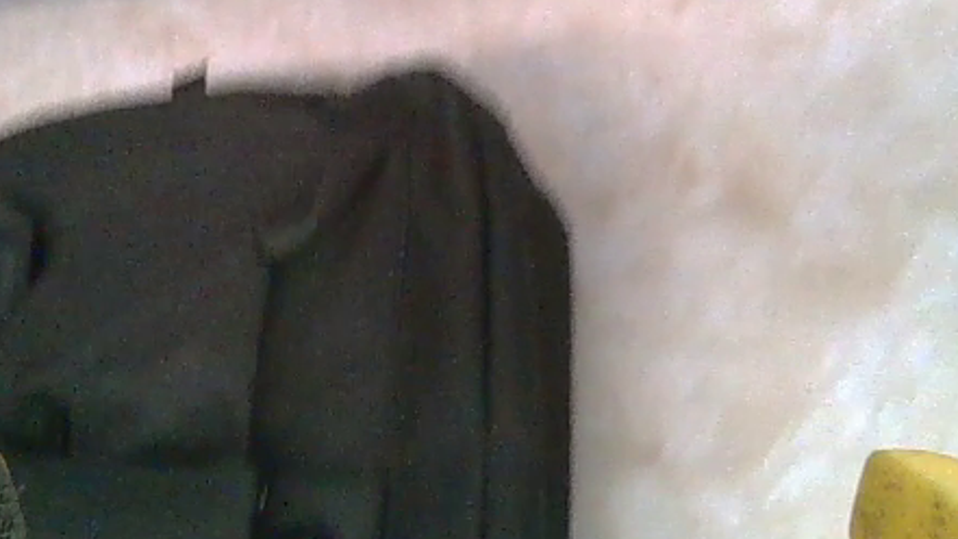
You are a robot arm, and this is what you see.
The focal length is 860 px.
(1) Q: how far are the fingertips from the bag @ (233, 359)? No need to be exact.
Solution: About 0.24 metres.
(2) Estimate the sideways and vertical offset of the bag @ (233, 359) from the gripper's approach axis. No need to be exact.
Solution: Left by 0.07 metres; down by 0.13 metres.
